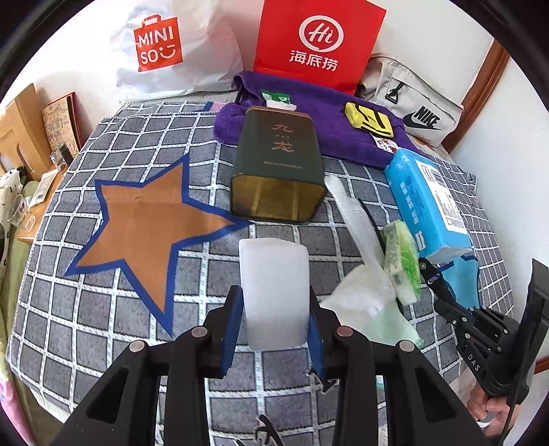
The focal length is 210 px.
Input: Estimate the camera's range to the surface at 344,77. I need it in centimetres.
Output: Its depth is about 32.7 centimetres.
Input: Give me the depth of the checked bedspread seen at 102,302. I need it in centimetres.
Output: Depth: 13.8 centimetres.
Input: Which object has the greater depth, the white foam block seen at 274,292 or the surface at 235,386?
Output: The surface at 235,386 is further.
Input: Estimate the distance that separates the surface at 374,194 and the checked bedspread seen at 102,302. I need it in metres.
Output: About 0.338 metres apart.
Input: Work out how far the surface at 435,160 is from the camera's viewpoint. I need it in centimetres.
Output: 38.5 centimetres.
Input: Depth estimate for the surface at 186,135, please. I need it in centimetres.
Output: The depth is 25.2 centimetres.
